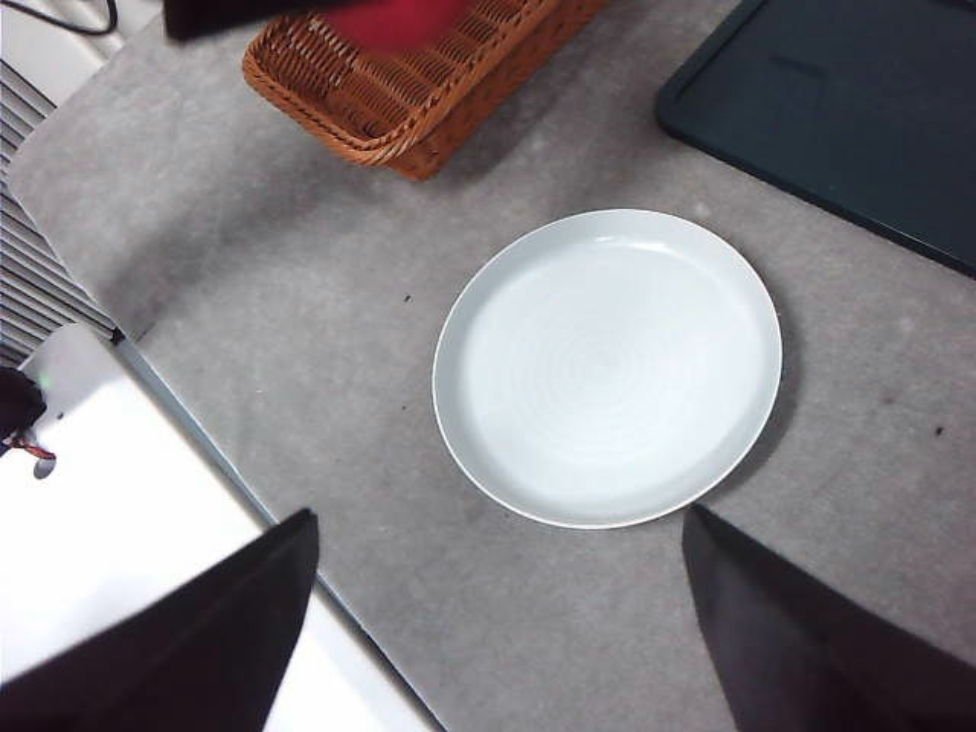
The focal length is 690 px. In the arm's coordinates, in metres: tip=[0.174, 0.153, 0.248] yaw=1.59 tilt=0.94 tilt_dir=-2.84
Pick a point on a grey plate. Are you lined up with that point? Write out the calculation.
Grey plate: pixel (607, 365)
Spot straight below the gripper: (674, 669)
Offset right in the image ≈ -0.016 m
Offset up in the image ≈ 0.151 m
Image right, in the arm's axes = (cos(yaw), sin(yaw)) = (cos(1.59), sin(1.59)) = (-0.019, 1.000)
Image up, in the arm's axes = (-sin(yaw), cos(yaw)) = (-1.000, -0.019)
Move = offset right * image right + offset up * image up = -0.016 * (-0.019, 1.000) + 0.151 * (-1.000, -0.019) = (-0.151, -0.019) m
Target = tip + move = (0.174, 0.153) + (-0.151, -0.019) = (0.023, 0.134) m
Length of the move = sqrt((-0.151)^2 + (-0.019)^2) = 0.152 m
Lined up (within 0.02 m)? 0.152 >= 0.02, so no
